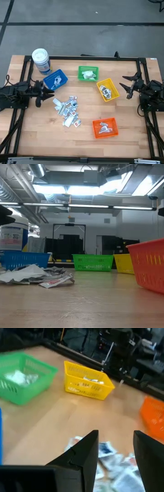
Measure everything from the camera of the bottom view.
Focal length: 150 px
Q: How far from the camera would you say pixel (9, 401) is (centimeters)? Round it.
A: 32
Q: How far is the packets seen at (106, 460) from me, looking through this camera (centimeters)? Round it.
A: 27
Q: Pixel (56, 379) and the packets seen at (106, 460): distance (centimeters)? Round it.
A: 31
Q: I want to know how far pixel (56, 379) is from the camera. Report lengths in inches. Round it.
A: 19
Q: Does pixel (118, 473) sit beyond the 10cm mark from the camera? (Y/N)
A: Y
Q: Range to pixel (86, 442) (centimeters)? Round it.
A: 8
